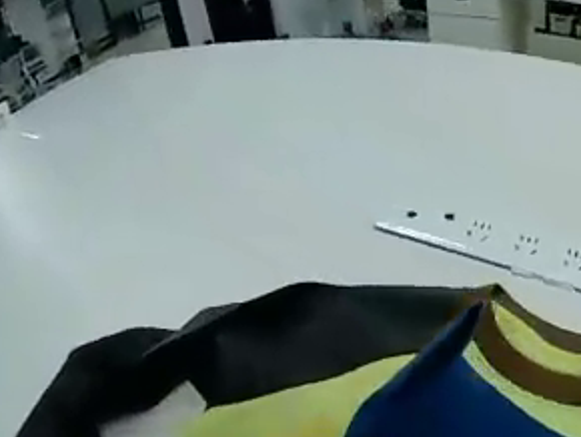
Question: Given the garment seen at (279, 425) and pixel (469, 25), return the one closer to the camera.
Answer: garment seen at (279, 425)

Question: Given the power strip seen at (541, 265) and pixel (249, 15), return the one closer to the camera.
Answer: power strip seen at (541, 265)

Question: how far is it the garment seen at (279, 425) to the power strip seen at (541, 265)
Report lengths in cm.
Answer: 22.9

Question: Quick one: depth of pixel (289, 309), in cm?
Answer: 28.8

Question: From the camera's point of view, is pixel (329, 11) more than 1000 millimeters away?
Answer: Yes.

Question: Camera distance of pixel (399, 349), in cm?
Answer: 25.0

